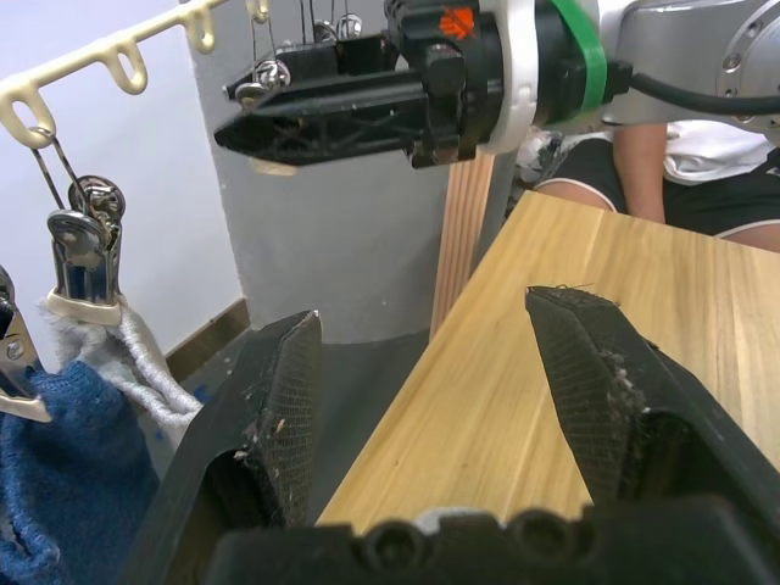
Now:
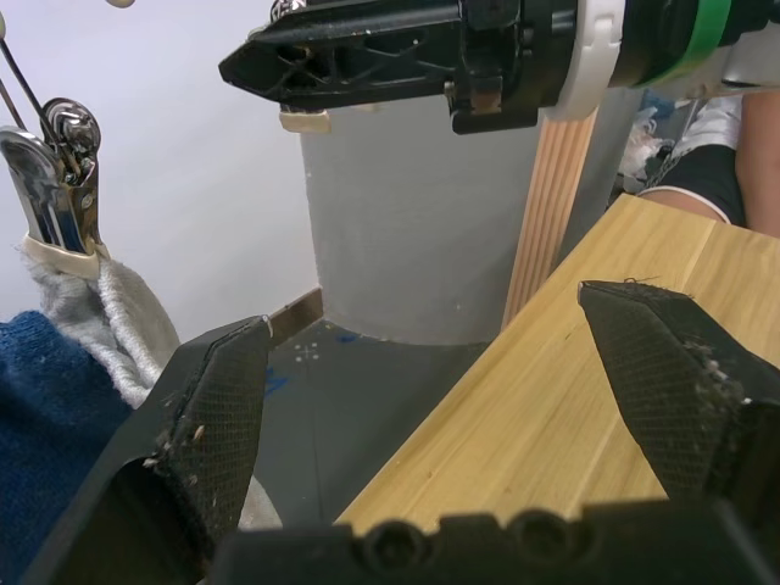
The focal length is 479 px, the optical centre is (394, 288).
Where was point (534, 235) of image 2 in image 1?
[455, 235]
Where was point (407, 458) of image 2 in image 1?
[375, 451]
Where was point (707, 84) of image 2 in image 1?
[593, 125]
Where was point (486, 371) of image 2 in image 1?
[432, 364]
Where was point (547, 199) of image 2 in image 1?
[464, 202]
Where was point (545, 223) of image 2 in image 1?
[464, 223]
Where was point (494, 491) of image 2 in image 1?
[453, 467]
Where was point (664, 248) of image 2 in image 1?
[566, 237]
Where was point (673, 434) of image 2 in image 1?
on the gripper
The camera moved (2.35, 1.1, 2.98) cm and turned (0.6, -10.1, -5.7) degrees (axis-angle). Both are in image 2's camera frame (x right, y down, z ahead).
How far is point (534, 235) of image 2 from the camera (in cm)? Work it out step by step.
Same point in image 1: (455, 235)
Lens distortion: small
Corrected for the turn = (455, 235) rotated by (-0.6, 10.1, 5.7) degrees = (548, 249)
Parallax in x = 548 − 534 = 14 px
Pixels from centre = 548 − 394 = 154 px
Depth = (focal length × move right − pixels from centre × move ahead) ÷ parallax = (479 × 2.35 − 154 × 2.98) ÷ 14 = (1125.65 − 458.92) ÷ 14 = 666.73 ÷ 14 = 47.6 cm
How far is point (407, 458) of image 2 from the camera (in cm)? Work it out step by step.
Same point in image 1: (375, 451)
Lens distortion: small
Corrected for the turn = (375, 451) rotated by (-0.6, 10.1, 5.7) degrees = (443, 459)
Parallax in x = 443 − 407 = 36 px
Pixels from centre = 443 − 394 = 49 px
Depth = (focal length × move right − pixels from centre × move ahead) ÷ parallax = (479 × 2.35 − 49 × 2.98) ÷ 36 = (1125.65 − 146.02) ÷ 36 = 979.63 ÷ 36 = 27.2 cm
